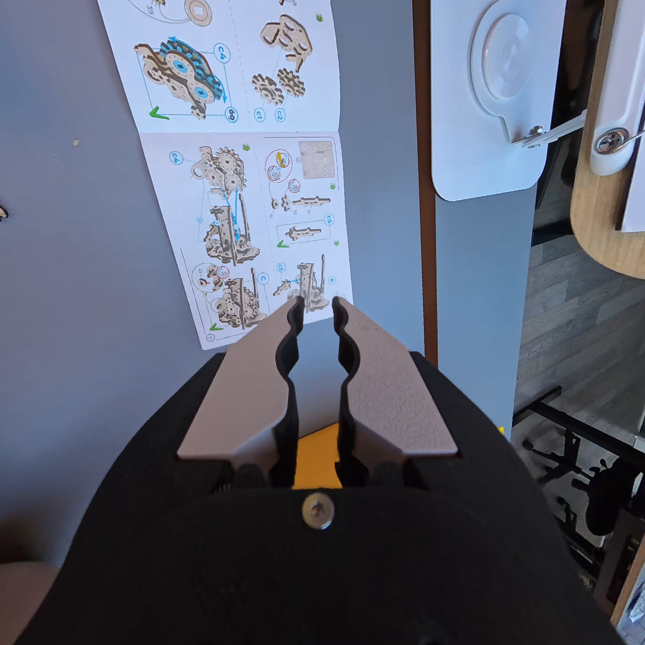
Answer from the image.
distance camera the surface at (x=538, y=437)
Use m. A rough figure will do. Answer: roughly 2.2m
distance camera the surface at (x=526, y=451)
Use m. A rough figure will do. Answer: roughly 2.1m
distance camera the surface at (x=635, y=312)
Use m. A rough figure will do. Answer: roughly 2.3m
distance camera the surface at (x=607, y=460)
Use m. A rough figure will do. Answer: roughly 2.9m
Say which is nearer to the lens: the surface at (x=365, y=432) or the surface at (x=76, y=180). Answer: the surface at (x=365, y=432)
